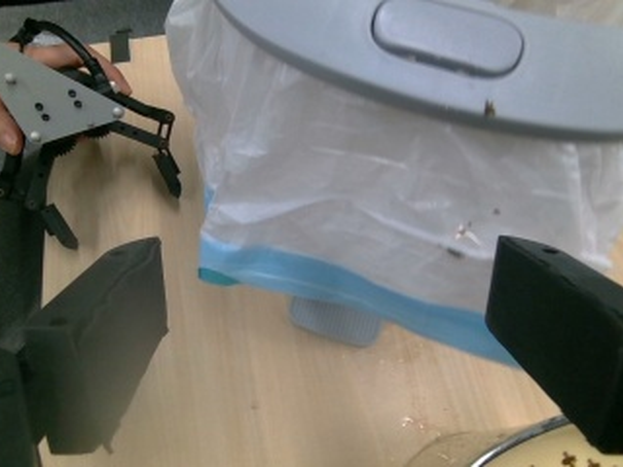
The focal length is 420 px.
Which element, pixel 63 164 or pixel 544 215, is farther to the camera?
pixel 63 164

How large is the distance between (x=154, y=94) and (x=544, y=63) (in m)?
0.40

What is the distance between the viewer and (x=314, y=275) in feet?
0.58

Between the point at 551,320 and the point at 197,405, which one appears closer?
the point at 551,320

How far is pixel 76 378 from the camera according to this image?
0.06 metres

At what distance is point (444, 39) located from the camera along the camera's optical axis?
118 mm

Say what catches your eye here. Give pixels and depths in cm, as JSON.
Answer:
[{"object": "grey foot pedal", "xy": [335, 322], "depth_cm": 30.3}, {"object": "bag", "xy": [403, 176], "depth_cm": 13.8}]

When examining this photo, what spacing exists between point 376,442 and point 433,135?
0.806ft

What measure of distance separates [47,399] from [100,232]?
326 mm

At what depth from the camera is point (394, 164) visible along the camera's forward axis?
13.8 centimetres

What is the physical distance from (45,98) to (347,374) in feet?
0.92

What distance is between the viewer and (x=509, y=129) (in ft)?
0.38

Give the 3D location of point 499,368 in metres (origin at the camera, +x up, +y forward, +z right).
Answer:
(-0.103, 0.327, 0.142)

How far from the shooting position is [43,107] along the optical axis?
262mm

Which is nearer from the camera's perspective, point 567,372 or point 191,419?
point 567,372

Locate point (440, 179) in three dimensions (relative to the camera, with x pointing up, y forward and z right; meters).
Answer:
(0.017, 0.134, 0.040)

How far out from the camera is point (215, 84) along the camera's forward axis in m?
0.16

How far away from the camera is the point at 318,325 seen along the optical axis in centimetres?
30.1
